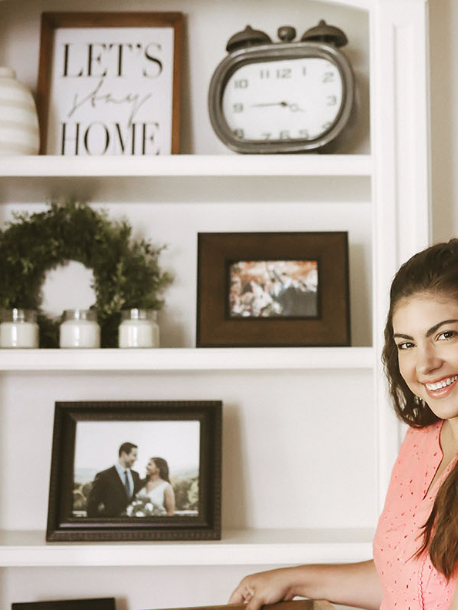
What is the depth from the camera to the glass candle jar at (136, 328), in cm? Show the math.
Edges: (118, 328), (159, 328)
Actual size across the line of sight: about 8.8 cm
Apparent size = 159 - 118 = 41 px
Focal length: about 840 px
Distance from the camera = focal length * actual size / apparent size = 840 * 8.8 / 41 = 180.3 cm
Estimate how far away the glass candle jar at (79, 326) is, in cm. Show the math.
Edges: (59, 328), (100, 328)
Actual size across the line of sight: about 8.7 cm
Apparent size = 100 - 59 = 41 px
Distance from the camera = focal length * actual size / apparent size = 840 * 8.7 / 41 = 178.2 cm
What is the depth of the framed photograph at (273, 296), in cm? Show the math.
Edges: (197, 289), (349, 289)
Actual size across the line of sight: about 34.1 cm
Apparent size = 349 - 197 = 152 px
Distance from the camera = focal length * actual size / apparent size = 840 * 34.1 / 152 = 188.4 cm
